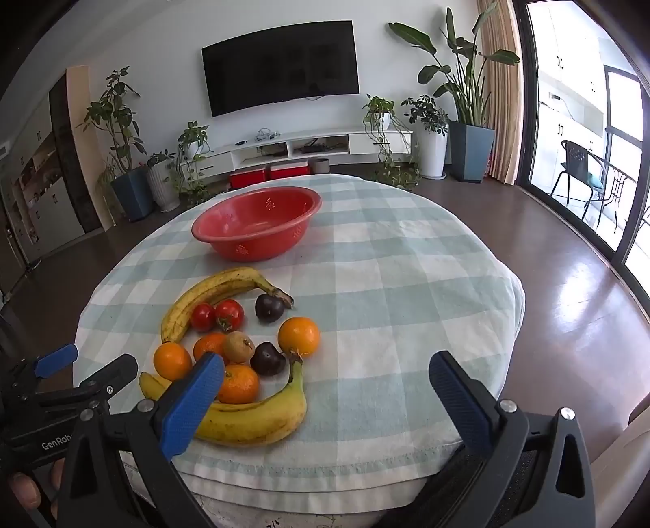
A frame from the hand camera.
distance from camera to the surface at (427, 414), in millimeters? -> 158
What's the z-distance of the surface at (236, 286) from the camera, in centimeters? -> 27.3
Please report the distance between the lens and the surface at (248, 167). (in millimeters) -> 2000
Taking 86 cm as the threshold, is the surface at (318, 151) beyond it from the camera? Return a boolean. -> True
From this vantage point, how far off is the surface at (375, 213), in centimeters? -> 41.9
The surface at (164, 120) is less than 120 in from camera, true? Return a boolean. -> True
